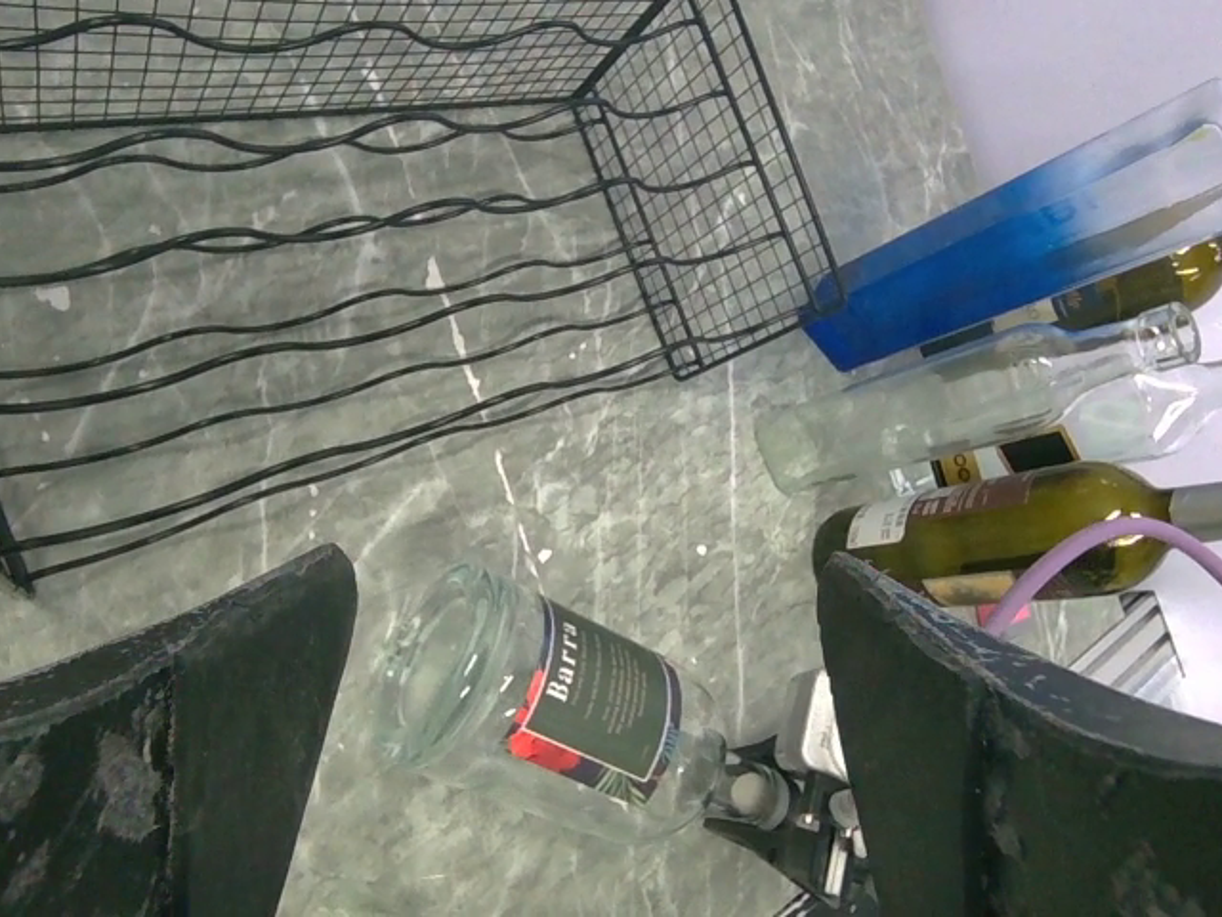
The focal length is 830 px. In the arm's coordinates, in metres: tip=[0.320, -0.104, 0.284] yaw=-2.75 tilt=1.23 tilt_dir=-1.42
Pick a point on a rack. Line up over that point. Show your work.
Rack: at (216, 218)
Spot straight below the gripper: (267, 636)
Gap right in the image ≈ -0.047 m
Gap up in the image ≈ 0.196 m
Image right, in the arm's axes = (cos(yaw), sin(yaw)) = (cos(-2.75), sin(-2.75)) = (-0.924, -0.382)
Image up, in the arm's axes = (-sin(yaw), cos(yaw)) = (0.382, -0.924)
Move = gap right × image right + gap up × image up = -0.047 × (-0.924, -0.382) + 0.196 × (0.382, -0.924) = (0.118, -0.163) m
Target = tip + move = (0.320, -0.104) + (0.118, -0.163) = (0.438, -0.267) m
Length of the move = √(0.118² + (-0.163)²) = 0.201 m
Lined up before the move (within 0.02 m)? 0.201 ≥ 0.02, so no
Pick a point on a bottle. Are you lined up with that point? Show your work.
Bottle: at (1156, 186)
Spot straight below the gripper: (267, 636)
Gap right in the image ≈ 0.358 m
Gap up in the image ≈ 0.230 m
Image right, in the arm's axes = (cos(yaw), sin(yaw)) = (cos(-2.75), sin(-2.75)) = (-0.924, -0.382)
Image up, in the arm's axes = (-sin(yaw), cos(yaw)) = (0.382, -0.924)
Move = gap right × image right + gap up × image up = 0.358 × (-0.924, -0.382) + 0.230 × (0.382, -0.924) = (-0.243, -0.349) m
Target = tip + move = (0.320, -0.104) + (-0.243, -0.349) = (0.077, -0.453) m
Length of the move = √((-0.243)² + (-0.349)²) = 0.425 m
Lined up (within 0.02 m)? 0.425 ≥ 0.02, so no
